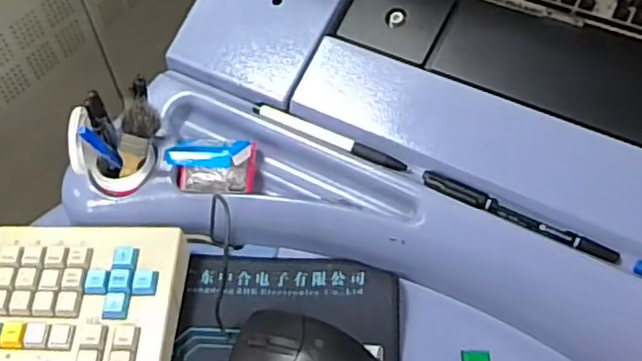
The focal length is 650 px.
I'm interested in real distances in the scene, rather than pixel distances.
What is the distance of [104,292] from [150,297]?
0.036m

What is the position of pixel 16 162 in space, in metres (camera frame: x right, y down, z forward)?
(-0.489, -0.029, 1.027)

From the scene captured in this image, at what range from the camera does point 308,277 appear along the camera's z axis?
0.515 metres

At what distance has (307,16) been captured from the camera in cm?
54.9

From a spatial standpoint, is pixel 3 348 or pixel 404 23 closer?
pixel 3 348

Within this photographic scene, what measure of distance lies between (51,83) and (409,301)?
0.760 meters

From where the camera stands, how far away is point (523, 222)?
463mm

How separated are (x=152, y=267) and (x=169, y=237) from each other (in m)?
0.027

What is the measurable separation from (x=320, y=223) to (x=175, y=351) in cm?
14.9

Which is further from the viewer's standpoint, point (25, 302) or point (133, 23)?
point (133, 23)

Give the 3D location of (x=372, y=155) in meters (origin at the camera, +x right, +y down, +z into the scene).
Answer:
(0.039, -0.019, 0.505)

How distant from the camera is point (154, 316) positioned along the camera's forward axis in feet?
1.556

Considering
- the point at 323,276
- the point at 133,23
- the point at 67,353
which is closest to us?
the point at 67,353

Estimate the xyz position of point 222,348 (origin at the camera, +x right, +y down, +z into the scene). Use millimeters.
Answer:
(-74, 126, 483)

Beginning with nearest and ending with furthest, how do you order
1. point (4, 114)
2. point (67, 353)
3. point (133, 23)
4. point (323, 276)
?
1. point (67, 353)
2. point (323, 276)
3. point (4, 114)
4. point (133, 23)

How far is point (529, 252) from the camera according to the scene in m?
0.463

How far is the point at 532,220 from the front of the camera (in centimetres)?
46.1

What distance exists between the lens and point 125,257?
49.6 centimetres

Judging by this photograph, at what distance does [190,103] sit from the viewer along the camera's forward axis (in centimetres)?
55.8

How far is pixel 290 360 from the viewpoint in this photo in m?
0.446

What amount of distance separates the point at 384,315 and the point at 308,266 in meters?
0.074

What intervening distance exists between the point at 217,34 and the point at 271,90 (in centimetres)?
7.7

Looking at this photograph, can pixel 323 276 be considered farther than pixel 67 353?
Yes
